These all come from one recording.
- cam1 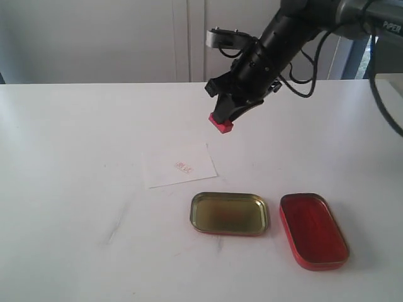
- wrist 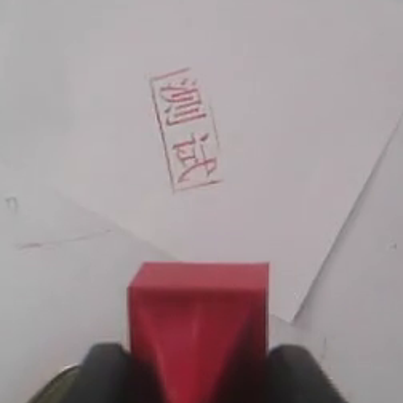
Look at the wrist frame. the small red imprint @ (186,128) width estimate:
20 millimetres
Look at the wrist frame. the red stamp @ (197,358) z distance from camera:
108 millimetres
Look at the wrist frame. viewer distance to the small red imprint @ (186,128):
268 millimetres
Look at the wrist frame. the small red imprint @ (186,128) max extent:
41 millimetres
